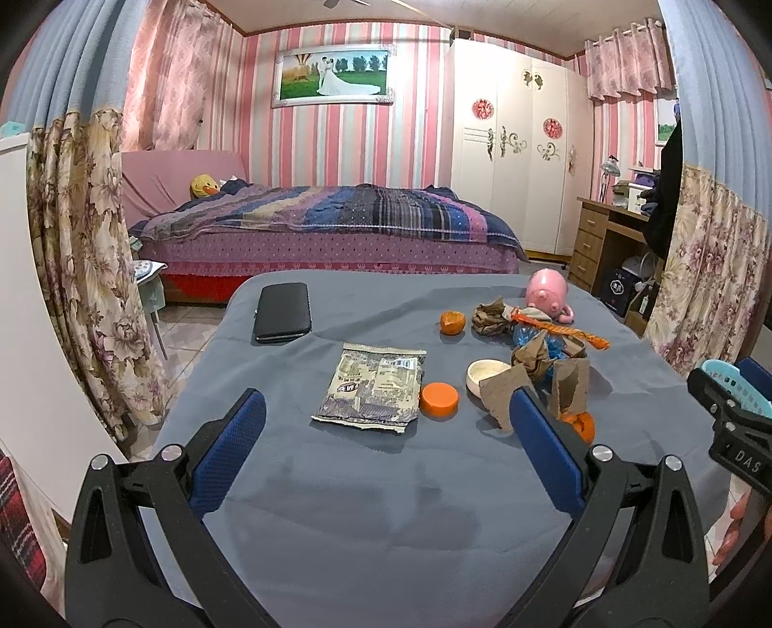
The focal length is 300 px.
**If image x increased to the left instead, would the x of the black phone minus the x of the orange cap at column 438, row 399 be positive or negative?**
Positive.

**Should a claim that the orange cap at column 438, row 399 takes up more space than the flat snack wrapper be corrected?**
Yes.

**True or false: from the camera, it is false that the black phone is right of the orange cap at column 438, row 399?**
True.

